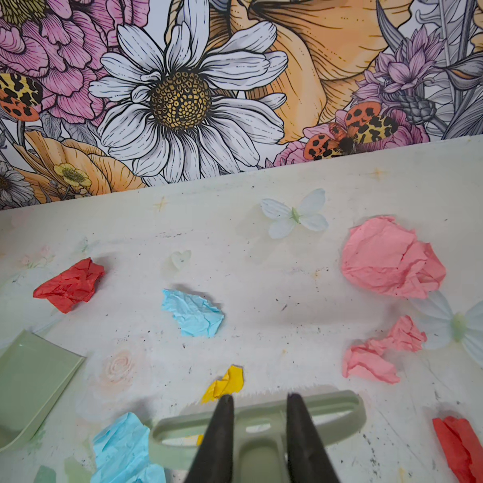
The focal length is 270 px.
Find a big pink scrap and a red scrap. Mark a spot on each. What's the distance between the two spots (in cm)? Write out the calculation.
Big pink scrap: pixel (390, 259), depth ≈ 30.8 cm
Red scrap: pixel (463, 447), depth ≈ 22.5 cm
Difference in the image plane ≈ 14.7 cm
Depth difference = 30.8 - 22.5 = 8.3 cm
Distance = √(difference in the image plane² + depth difference²) = √(14.7² + 8.3²) = 16.9 cm
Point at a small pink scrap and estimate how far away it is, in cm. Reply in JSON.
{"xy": [379, 351], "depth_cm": 27.5}
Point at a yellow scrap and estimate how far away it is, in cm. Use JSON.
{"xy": [224, 382], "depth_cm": 30.3}
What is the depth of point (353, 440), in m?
0.256
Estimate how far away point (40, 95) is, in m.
0.420
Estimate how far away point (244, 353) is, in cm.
32.0
